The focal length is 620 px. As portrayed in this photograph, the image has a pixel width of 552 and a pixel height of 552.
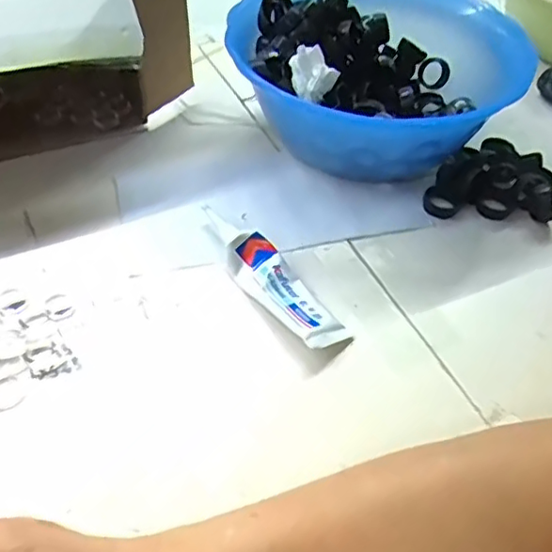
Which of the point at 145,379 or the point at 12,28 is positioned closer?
the point at 145,379

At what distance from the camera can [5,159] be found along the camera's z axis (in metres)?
0.520

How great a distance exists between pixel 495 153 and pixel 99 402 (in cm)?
36.5

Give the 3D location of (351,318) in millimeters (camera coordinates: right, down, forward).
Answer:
(51, 29, 421)

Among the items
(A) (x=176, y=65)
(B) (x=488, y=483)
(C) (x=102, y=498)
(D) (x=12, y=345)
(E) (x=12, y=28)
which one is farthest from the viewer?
(A) (x=176, y=65)

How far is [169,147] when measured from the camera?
1.796ft

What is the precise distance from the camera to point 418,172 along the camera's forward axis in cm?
50.5

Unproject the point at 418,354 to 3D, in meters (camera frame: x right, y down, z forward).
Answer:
(0.092, 0.050, 0.400)

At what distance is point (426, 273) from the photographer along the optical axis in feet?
1.471

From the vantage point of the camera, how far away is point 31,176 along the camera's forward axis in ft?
1.668

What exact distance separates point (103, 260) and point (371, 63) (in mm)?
303

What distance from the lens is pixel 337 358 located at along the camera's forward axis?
1.317 ft

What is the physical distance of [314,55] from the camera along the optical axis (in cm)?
47.3

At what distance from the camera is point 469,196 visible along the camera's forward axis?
49.3 centimetres

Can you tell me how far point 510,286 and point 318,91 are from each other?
0.670 feet

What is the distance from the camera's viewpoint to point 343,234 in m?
0.469

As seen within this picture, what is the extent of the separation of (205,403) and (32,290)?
0.487ft

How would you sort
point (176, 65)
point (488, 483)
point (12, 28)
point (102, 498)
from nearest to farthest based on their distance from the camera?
point (488, 483)
point (102, 498)
point (12, 28)
point (176, 65)

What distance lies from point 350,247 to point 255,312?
0.313 ft

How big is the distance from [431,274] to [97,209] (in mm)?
261

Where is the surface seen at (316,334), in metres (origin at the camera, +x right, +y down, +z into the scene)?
(0.026, 0.037, 0.396)

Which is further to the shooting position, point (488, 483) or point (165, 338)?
point (165, 338)

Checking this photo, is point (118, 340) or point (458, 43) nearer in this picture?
point (118, 340)
